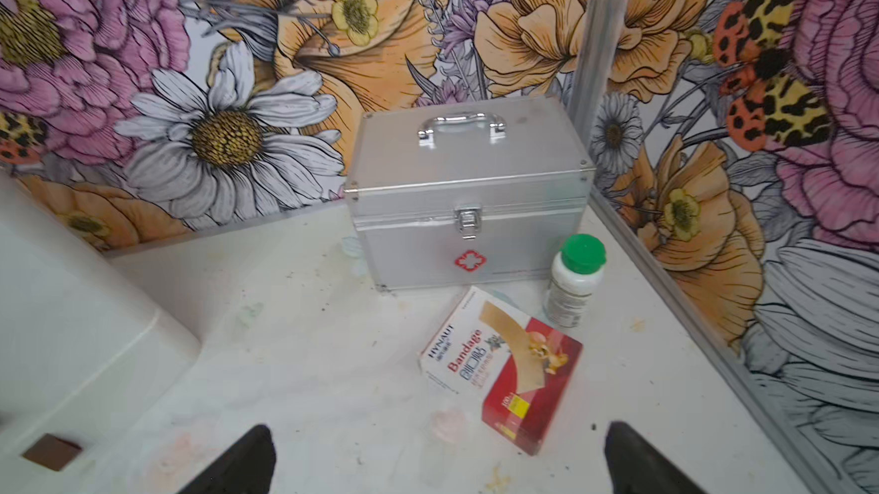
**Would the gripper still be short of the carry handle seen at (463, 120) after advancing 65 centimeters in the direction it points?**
No

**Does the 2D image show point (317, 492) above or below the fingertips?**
Below

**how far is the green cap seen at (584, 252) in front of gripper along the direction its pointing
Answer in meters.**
0.232

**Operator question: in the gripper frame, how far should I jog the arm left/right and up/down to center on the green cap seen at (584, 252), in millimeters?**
right by 142 / down by 65

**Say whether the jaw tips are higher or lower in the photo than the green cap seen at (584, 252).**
Lower

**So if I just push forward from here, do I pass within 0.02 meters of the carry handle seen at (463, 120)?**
No

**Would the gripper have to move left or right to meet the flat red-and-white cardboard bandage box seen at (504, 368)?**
right

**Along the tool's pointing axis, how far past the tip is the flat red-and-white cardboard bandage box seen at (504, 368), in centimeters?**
18.1

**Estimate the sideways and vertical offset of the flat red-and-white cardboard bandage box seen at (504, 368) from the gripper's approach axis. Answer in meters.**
right by 0.063 / down by 0.159

